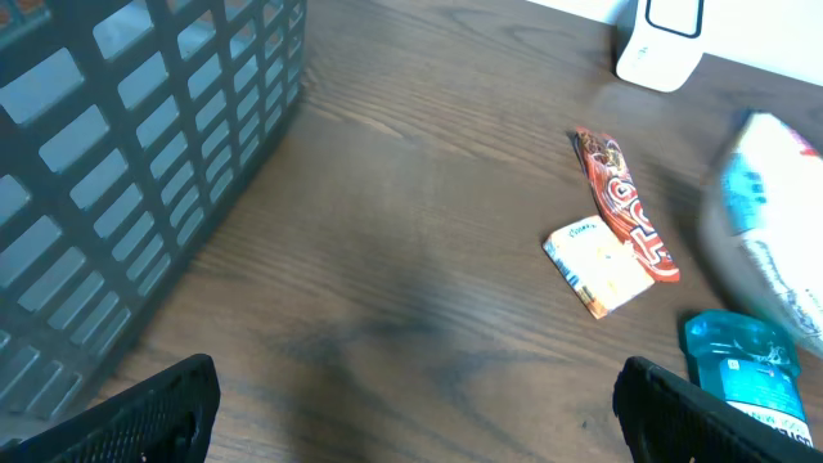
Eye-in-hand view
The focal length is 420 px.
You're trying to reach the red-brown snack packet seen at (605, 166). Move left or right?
Right
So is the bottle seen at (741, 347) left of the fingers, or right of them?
Right
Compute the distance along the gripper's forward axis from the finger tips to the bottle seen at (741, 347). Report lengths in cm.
17.1 cm
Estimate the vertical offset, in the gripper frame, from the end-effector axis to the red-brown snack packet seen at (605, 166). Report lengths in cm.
Down by 4.7 cm
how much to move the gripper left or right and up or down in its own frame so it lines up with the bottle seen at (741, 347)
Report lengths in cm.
Right by 24.7 cm / down by 14.3 cm
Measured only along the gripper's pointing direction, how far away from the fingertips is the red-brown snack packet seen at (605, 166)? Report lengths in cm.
31.7 cm
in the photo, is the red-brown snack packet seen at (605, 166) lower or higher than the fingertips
Higher
